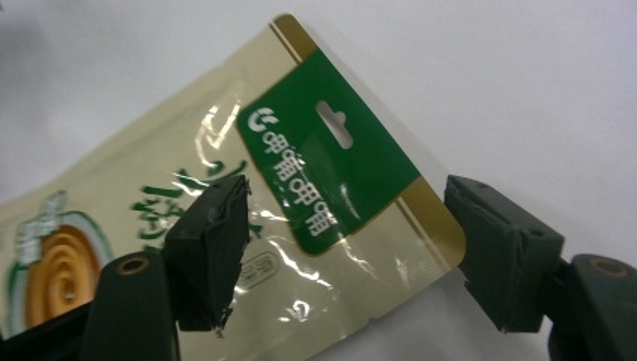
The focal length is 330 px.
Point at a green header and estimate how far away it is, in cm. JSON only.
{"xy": [331, 167], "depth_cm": 12.0}
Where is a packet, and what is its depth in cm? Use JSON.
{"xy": [152, 226], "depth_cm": 12.6}
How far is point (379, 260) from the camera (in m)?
0.105
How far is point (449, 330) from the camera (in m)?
0.105
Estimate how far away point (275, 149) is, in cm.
13.0
